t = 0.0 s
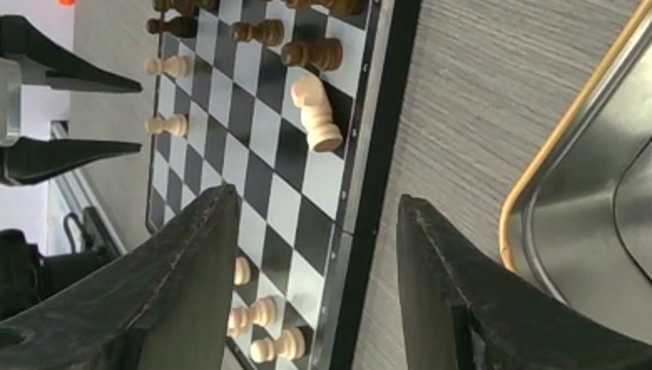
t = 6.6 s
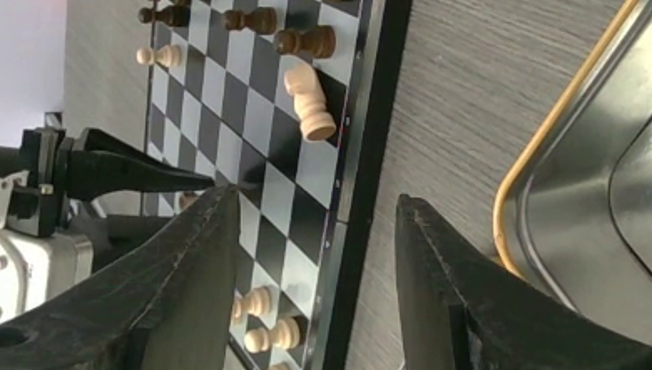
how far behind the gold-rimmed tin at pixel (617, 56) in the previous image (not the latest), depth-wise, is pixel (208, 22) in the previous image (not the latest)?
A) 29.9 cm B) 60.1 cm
A) 29.9 cm
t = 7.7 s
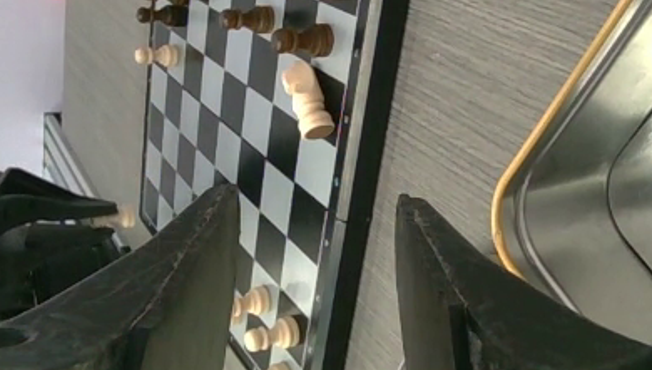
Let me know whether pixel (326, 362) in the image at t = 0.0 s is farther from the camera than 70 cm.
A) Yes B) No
B) No
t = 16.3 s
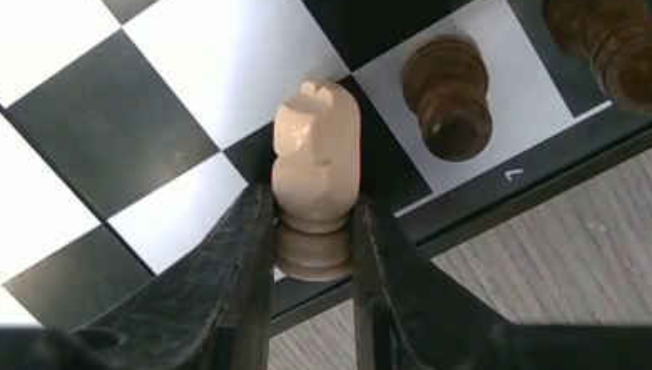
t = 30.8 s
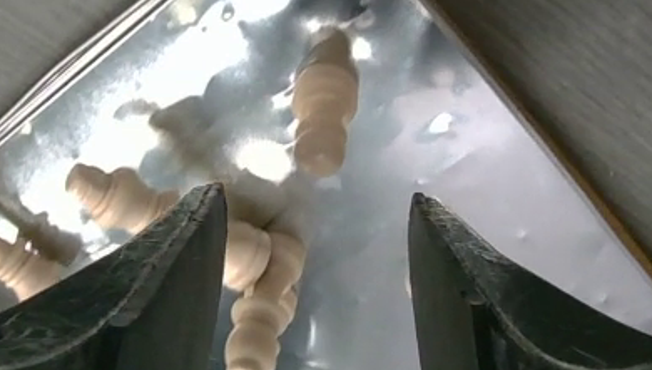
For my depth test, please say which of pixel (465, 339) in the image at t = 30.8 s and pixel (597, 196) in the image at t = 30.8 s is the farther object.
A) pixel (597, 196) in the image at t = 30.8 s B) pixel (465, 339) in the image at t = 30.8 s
A) pixel (597, 196) in the image at t = 30.8 s
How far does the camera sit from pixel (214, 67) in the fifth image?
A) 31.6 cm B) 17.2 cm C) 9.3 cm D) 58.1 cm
B) 17.2 cm
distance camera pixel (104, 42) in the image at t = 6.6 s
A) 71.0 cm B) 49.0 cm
A) 71.0 cm
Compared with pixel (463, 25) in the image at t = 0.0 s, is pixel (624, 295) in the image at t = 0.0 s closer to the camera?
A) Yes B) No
A) Yes
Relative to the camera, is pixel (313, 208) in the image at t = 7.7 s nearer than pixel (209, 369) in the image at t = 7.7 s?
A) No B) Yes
A) No
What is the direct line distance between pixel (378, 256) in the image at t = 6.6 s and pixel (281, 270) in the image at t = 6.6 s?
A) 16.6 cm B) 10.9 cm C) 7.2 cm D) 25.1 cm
C) 7.2 cm
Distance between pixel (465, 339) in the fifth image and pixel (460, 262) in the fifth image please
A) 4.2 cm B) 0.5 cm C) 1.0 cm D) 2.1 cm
D) 2.1 cm
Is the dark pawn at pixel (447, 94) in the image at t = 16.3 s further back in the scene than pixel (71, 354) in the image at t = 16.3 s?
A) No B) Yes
B) Yes
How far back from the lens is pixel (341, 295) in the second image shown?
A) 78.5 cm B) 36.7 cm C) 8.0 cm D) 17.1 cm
B) 36.7 cm
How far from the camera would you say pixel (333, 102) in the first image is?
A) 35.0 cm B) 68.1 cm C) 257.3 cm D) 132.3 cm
A) 35.0 cm
